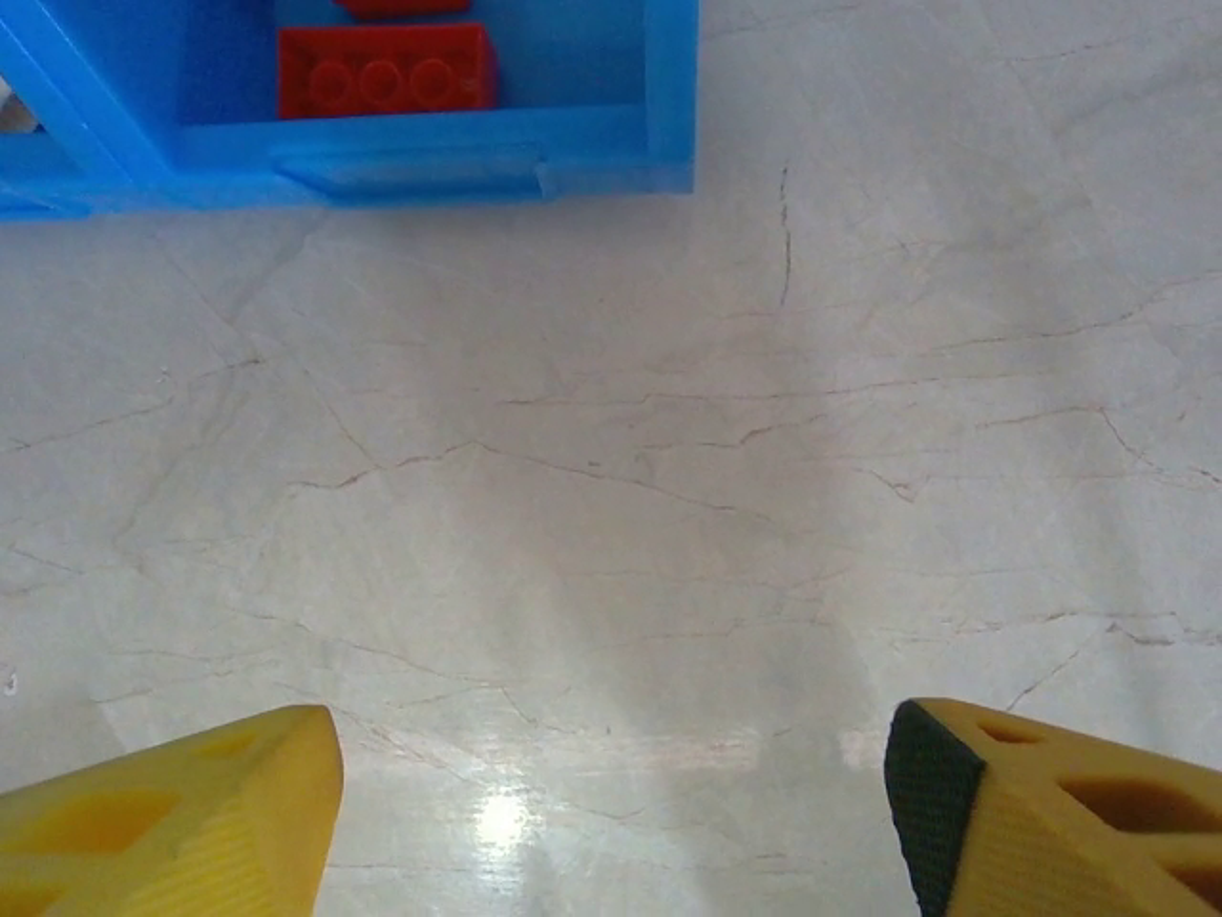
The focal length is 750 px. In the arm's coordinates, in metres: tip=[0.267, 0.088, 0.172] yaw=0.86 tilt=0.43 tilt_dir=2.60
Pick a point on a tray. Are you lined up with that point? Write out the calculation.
Tray: at (442, 155)
Spot straight below the gripper: (650, 547)
Gap right in the picture ≈ -0.051 m
Gap up in the picture ≈ 0.112 m
Picture right, in the arm's axes = (cos(yaw), sin(yaw)) = (cos(0.86), sin(0.86)) = (0.652, 0.758)
Picture up, in the arm's axes = (-sin(yaw), cos(yaw)) = (-0.758, 0.652)
Move = gap right × picture right + gap up × picture up = -0.051 × (0.652, 0.758) + 0.112 × (-0.758, 0.652) = (-0.118, 0.034) m
New position = tip + move = (0.267, 0.088) + (-0.118, 0.034) = (0.149, 0.122) m
Distance to move = √((-0.118)² + 0.034²) = 0.123 m
Lined up (within 0.02 m)? 0.123 ≥ 0.02, so no
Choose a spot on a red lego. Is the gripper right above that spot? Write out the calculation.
Red lego: at (386, 73)
Spot straight below the gripper: (650, 547)
Gap right in the picture ≈ -0.077 m
Gap up in the picture ≈ 0.148 m
Picture right, in the arm's axes = (cos(yaw), sin(yaw)) = (cos(0.86), sin(0.86)) = (0.652, 0.758)
Picture up, in the arm's axes = (-sin(yaw), cos(yaw)) = (-0.758, 0.652)
Move = gap right × picture right + gap up × picture up = -0.077 × (0.652, 0.758) + 0.148 × (-0.758, 0.652) = (-0.162, 0.038) m
New position = tip + move = (0.267, 0.088) + (-0.162, 0.038) = (0.105, 0.126) m
Distance to move = √((-0.162)² + 0.038²) = 0.166 m
Lined up (within 0.02 m)? 0.166 ≥ 0.02, so no
